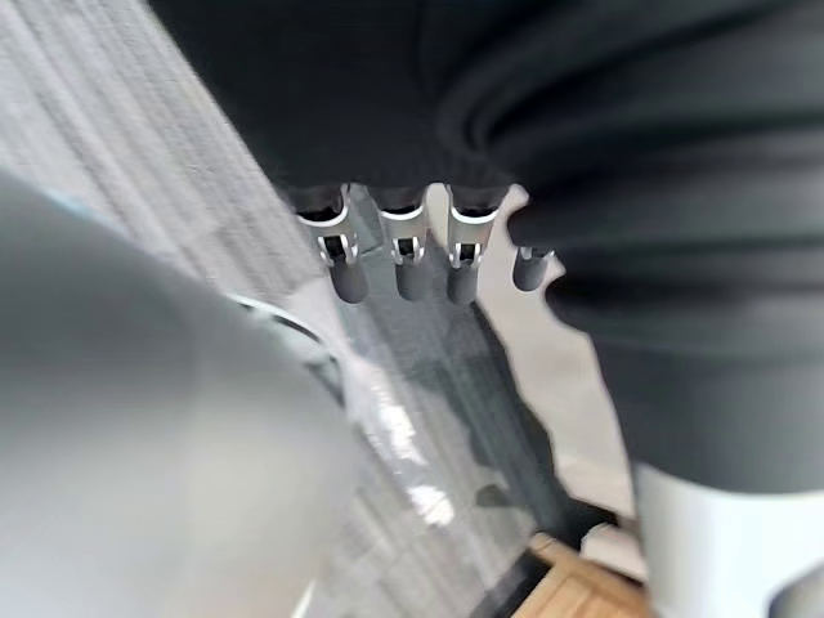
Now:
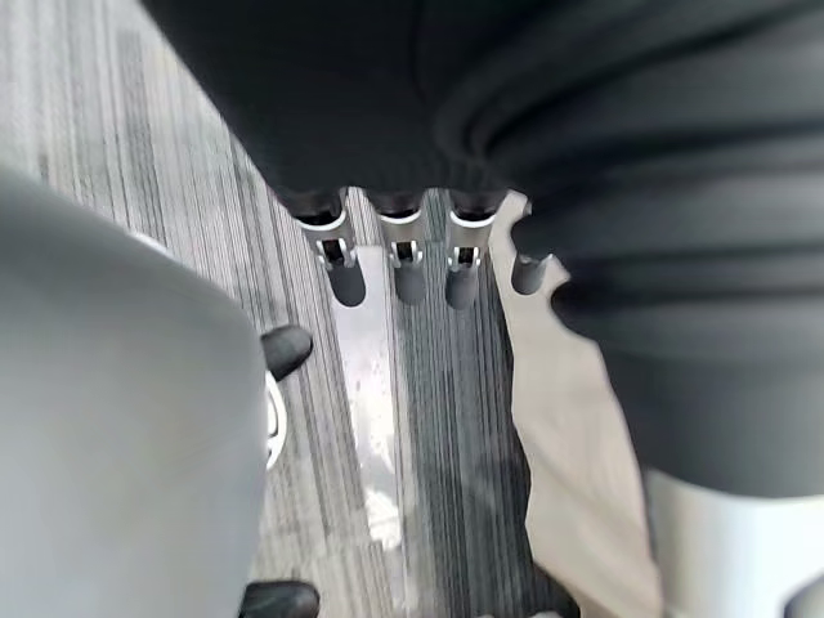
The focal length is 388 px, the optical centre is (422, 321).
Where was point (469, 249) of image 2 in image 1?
on the gripper
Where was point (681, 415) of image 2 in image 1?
on the gripper
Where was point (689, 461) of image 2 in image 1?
on the gripper
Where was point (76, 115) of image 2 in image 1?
out of view
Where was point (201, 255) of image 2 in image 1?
hidden
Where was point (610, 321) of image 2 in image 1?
on the gripper
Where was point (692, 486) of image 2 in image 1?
on the gripper
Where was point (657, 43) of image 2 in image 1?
on the gripper
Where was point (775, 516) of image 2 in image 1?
on the gripper
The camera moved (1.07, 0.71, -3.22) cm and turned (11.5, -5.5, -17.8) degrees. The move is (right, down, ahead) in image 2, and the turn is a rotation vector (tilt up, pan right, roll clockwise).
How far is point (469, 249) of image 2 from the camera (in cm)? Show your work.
Same point in image 1: it moves with the camera, so can't triangulate
Depth: about 15.7 cm
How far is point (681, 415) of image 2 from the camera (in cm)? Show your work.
Same point in image 1: it moves with the camera, so can't triangulate
Depth: about 6.0 cm
